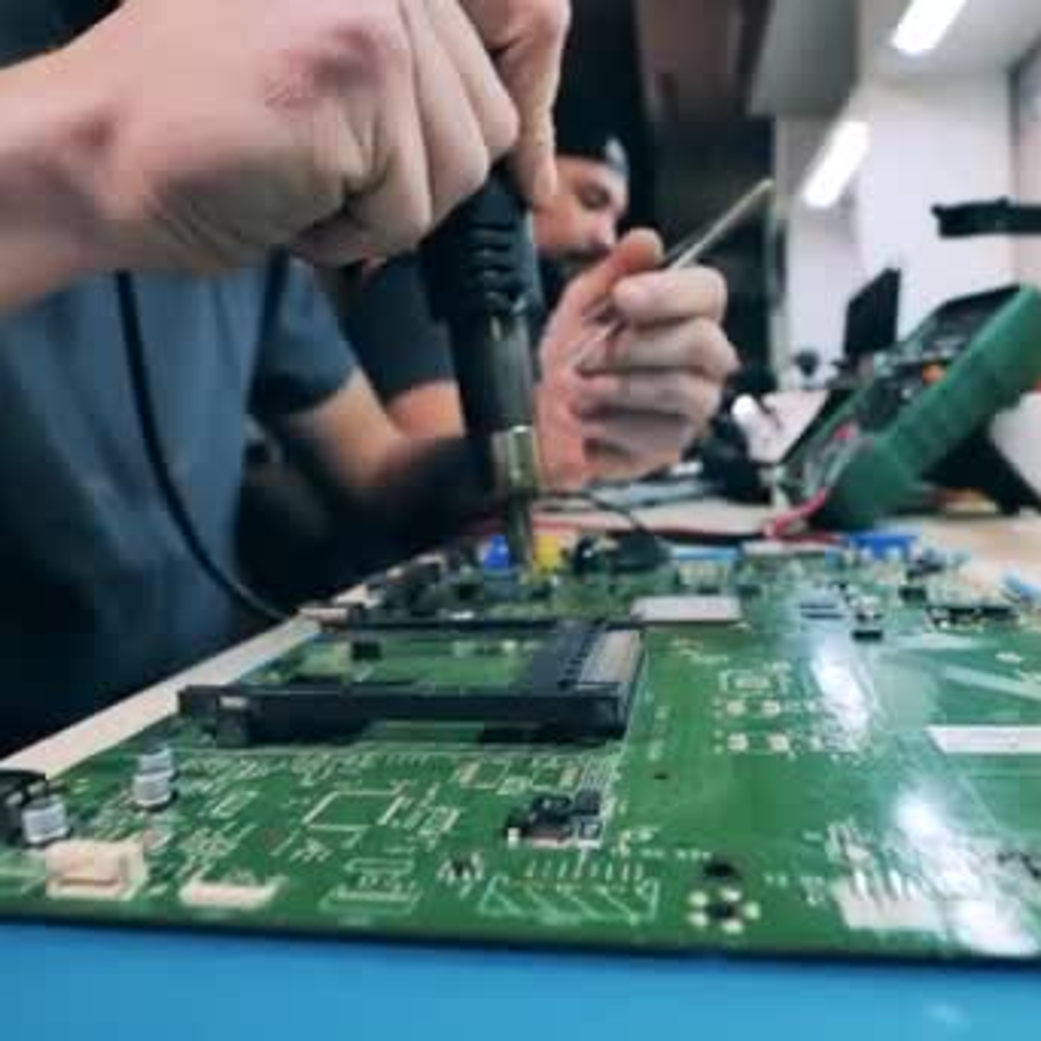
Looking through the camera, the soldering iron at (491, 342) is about 31.4 cm away.
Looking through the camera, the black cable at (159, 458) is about 34.6 cm away.
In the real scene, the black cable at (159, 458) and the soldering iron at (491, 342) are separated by 11.8 cm, point to point.
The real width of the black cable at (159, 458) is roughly 0.5 cm.
